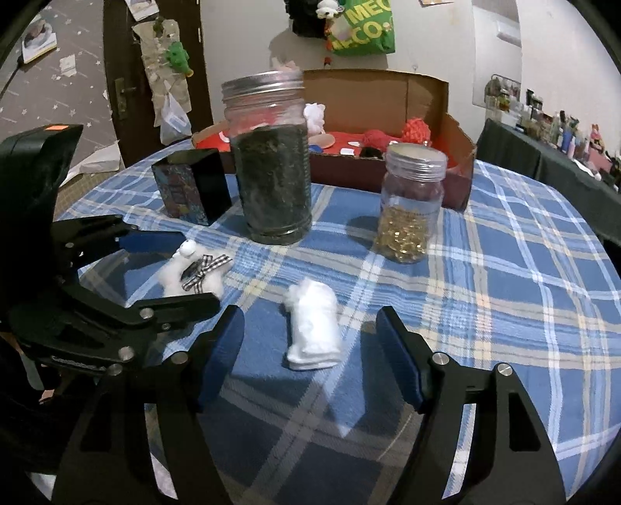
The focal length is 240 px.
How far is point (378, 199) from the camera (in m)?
0.231
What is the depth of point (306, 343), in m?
0.107
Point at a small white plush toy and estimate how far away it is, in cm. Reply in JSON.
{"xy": [195, 269], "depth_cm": 15.2}
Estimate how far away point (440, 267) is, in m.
0.157
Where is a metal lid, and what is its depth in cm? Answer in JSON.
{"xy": [276, 79], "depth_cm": 11.5}
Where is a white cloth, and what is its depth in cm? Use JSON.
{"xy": [311, 304], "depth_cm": 12.3}
